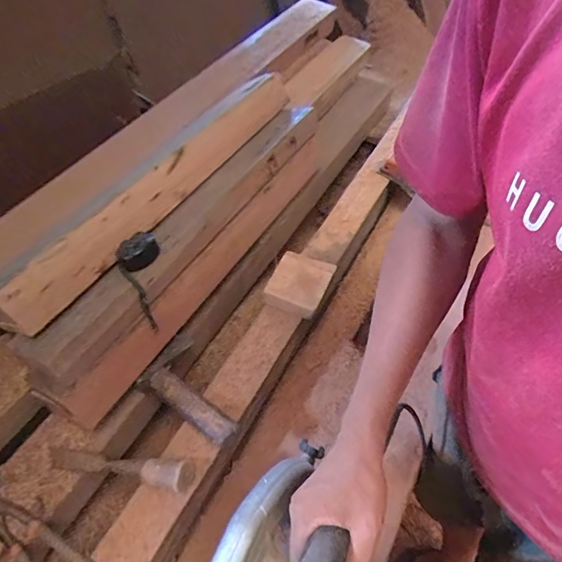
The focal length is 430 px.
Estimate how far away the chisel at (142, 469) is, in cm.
61.3
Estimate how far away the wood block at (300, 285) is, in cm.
77.9
